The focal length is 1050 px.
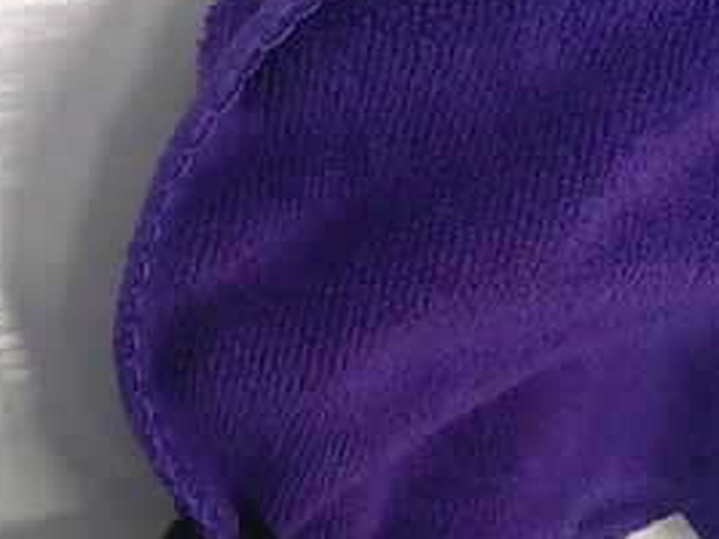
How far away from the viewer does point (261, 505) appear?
125 millimetres

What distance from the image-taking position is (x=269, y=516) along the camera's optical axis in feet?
0.41

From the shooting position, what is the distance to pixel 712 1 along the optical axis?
122 mm

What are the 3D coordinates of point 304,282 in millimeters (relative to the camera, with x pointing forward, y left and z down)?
(121, 6, 2)

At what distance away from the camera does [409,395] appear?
12.9 cm

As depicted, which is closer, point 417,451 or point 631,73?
point 631,73

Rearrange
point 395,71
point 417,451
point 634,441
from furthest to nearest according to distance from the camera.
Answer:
1. point 634,441
2. point 417,451
3. point 395,71

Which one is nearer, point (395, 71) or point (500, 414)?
point (395, 71)

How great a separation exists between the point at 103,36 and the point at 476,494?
3.09 inches

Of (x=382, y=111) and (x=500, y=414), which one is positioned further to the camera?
(x=500, y=414)

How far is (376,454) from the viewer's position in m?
0.13

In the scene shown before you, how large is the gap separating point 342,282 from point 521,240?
0.068 ft

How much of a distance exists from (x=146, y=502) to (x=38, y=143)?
5.0 centimetres

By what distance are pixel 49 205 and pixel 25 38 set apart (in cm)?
1.8

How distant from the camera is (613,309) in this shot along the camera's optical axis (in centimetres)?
13.4

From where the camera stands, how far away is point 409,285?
12.0 centimetres

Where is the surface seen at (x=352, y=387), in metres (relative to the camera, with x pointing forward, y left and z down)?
(0.123, 0.001, 0.014)

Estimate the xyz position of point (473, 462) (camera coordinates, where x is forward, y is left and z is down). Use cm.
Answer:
(14.7, -1.6, 2.7)

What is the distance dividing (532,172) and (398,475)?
46 millimetres

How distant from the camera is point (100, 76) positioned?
12.2 cm

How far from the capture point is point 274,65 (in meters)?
0.12

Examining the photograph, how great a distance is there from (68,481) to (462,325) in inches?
2.10

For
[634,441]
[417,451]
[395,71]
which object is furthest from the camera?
[634,441]
